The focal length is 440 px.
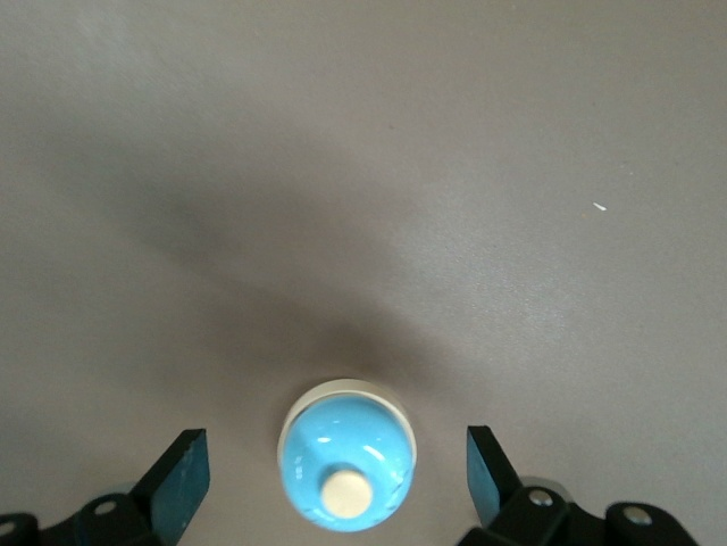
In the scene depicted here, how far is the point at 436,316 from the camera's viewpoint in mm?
207

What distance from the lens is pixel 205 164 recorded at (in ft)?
0.651

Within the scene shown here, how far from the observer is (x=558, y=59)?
0.196m

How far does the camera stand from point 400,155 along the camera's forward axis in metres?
0.199

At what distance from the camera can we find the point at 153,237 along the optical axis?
20.2 centimetres

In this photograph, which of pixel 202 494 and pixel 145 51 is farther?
pixel 145 51

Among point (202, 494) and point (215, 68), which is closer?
point (202, 494)

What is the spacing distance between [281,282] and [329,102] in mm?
84

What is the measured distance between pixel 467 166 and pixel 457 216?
0.91 inches

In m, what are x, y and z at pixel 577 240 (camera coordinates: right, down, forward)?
(0.099, -0.016, 0.204)

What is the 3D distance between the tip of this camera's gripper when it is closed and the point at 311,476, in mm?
30

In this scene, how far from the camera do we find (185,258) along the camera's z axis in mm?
203

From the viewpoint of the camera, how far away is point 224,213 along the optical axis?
20.1cm

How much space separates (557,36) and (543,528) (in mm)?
196

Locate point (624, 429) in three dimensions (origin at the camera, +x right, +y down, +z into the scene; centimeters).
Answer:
(12.7, 7.6, 21.5)

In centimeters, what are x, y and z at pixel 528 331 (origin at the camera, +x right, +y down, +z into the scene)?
(7.7, 2.7, 20.9)

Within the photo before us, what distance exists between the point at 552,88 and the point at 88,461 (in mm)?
282

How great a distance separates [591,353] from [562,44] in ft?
0.469

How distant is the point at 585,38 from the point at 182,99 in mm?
183

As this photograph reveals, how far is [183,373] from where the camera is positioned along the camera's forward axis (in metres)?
0.209

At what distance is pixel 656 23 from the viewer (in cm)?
19.5

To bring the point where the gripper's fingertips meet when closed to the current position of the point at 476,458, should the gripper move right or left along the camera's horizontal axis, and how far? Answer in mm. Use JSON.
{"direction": "right", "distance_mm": 44}

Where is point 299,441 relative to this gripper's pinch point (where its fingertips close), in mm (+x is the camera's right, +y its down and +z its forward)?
(-17, 11, 22)

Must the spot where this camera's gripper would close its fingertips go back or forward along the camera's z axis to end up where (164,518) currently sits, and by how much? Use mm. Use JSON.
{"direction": "back", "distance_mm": 47}

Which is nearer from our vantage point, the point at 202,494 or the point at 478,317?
the point at 202,494
